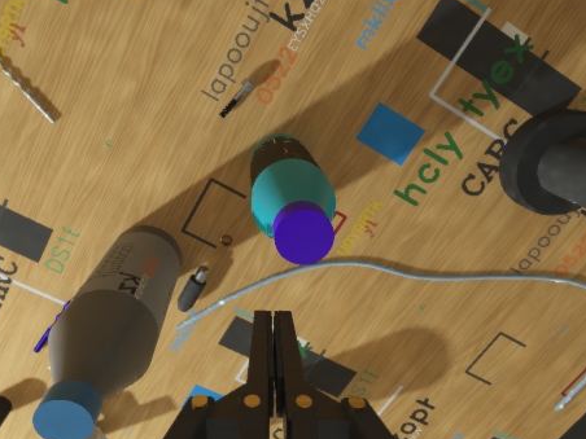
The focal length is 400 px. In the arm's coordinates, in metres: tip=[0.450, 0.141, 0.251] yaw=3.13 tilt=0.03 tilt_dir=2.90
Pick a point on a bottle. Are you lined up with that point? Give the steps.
Bottle: at (293, 198)
Spot straight below the gripper: (258, 187)
Offset right in the picture ≈ 0.015 m
Offset up in the picture ≈ 0.036 m (as if seen from straight overhead; perspective puts the point's pixel below the landing spot)
Picture right, in the arm's axes = (cos(yaw), sin(yaw)) = (cos(3.13), sin(3.13)) = (-1.000, 0.012)
Picture up, in the arm's axes = (-sin(yaw), cos(yaw)) = (-0.012, -1.000)
Move = offset right · picture right + offset up · picture up = 0.015 · (-1.000, 0.012) + 0.036 · (-0.012, -1.000) = (-0.015, -0.036) m
Goal = tip + move = (0.450, 0.141) + (-0.015, -0.036) = (0.435, 0.105) m
Length of the move = √((-0.015)² + (-0.036)²) = 0.039 m
Lined up (within 0.02 m)? 0.039 ≥ 0.02, so no
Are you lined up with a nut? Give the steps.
Nut: at (223, 242)
Spot straight below the gripper: (258, 187)
Offset right in the picture ≈ -0.031 m
Offset up in the picture ≈ -0.051 m
Picture right, in the arm's axes = (cos(yaw), sin(yaw)) = (cos(3.13), sin(3.13)) = (-1.000, 0.012)
Picture up, in the arm's axes = (-sin(yaw), cos(yaw)) = (-0.012, -1.000)
Move = offset right · picture right + offset up · picture up = -0.031 · (-1.000, 0.012) + (-0.051) · (-0.012, -1.000) = (0.032, 0.051) m
Goal = tip + move = (0.450, 0.141) + (0.032, 0.051) = (0.482, 0.192) m
Length of the move = √(0.032² + 0.051²) = 0.060 m
Lined up (within 0.02 m)? 0.060 ≥ 0.02, so no
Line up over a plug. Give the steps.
Plug: at (192, 289)
Spot straight below the gripper: (258, 187)
Offset right in the picture ≈ -0.060 m
Offset up in the picture ≈ -0.091 m
Picture right, in the arm's axes = (cos(yaw), sin(yaw)) = (cos(3.13), sin(3.13)) = (-1.000, 0.012)
Picture up, in the arm's axes = (-sin(yaw), cos(yaw)) = (-0.012, -1.000)
Move = offset right · picture right + offset up · picture up = -0.060 · (-1.000, 0.012) + (-0.091) · (-0.012, -1.000) = (0.061, 0.090) m
Goal = tip + move = (0.450, 0.141) + (0.061, 0.090) = (0.511, 0.231) m
Length of the move = √(0.061² + 0.090²) = 0.109 m
Lined up already (within 0.02 m)? 0.109 ≥ 0.02, so no
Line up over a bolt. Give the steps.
Bolt: at (237, 96)
Spot straight below the gripper: (258, 187)
Offset right in the picture ≈ -0.017 m
Offset up in the picture ≈ 0.079 m
Picture right, in the arm's axes = (cos(yaw), sin(yaw)) = (cos(3.13), sin(3.13)) = (-1.000, 0.012)
Picture up, in the arm's axes = (-sin(yaw), cos(yaw)) = (-0.012, -1.000)
Move = offset right · picture right + offset up · picture up = -0.017 · (-1.000, 0.012) + 0.079 · (-0.012, -1.000) = (0.016, -0.079) m
Goal = tip + move = (0.450, 0.141) + (0.016, -0.079) = (0.466, 0.062) m
Length of the move = √(0.016² + (-0.079)²) = 0.081 m
Lined up already (within 0.02 m)? 0.081 ≥ 0.02, so no
